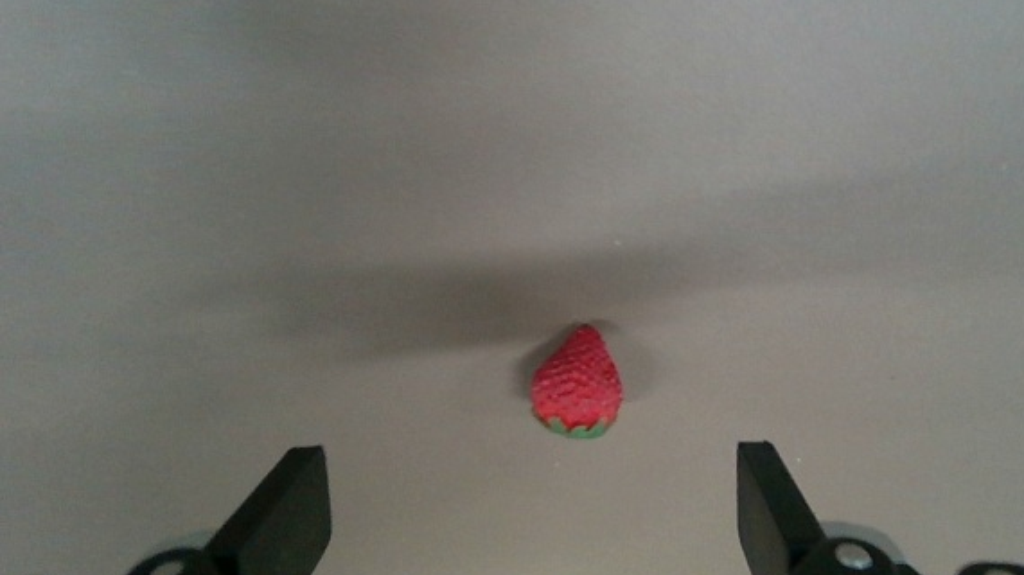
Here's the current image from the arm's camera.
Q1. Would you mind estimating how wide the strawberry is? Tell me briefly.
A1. Approximately 1.3 inches.

